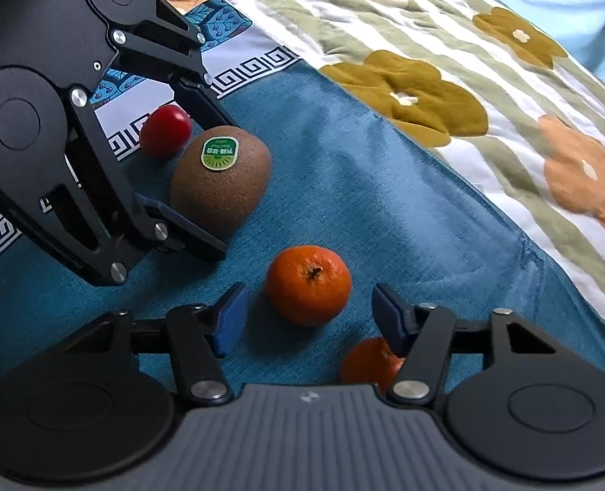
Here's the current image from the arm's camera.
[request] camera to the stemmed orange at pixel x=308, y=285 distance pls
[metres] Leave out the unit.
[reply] 0.151
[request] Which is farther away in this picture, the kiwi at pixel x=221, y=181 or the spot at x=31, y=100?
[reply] kiwi at pixel x=221, y=181
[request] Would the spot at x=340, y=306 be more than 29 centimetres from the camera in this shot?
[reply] No
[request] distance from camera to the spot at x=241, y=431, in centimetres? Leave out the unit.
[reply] 5.0
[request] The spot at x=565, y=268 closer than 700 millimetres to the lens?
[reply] Yes
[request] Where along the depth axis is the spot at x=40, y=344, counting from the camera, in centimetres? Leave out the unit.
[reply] 14.6
